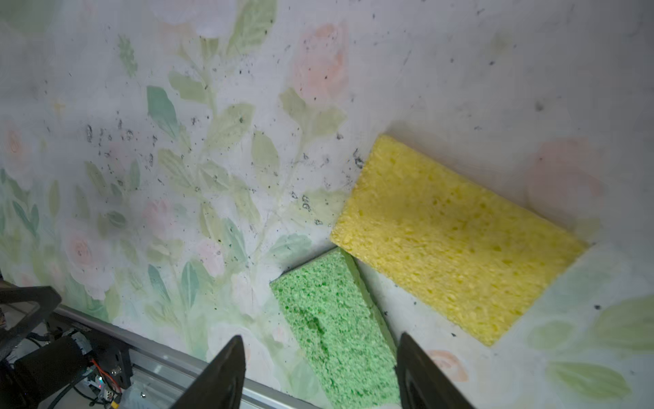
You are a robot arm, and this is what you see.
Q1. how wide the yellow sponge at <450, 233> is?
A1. 3.0 inches

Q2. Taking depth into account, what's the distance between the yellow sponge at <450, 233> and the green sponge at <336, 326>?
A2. 4.0 inches

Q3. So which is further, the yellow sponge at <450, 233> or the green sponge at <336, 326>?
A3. the green sponge

